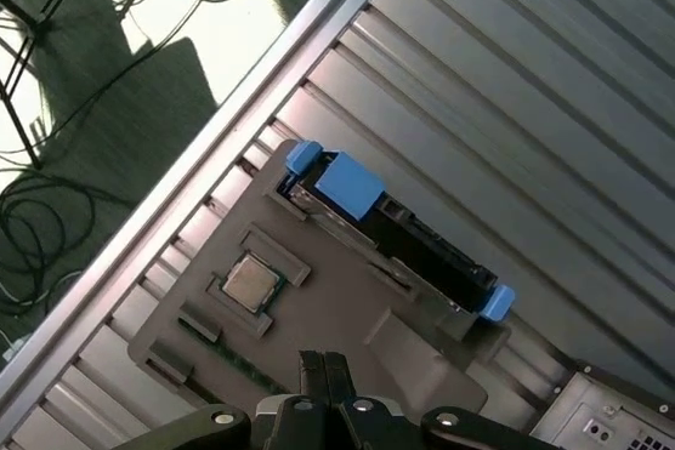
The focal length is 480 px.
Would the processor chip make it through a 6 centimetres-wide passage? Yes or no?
yes
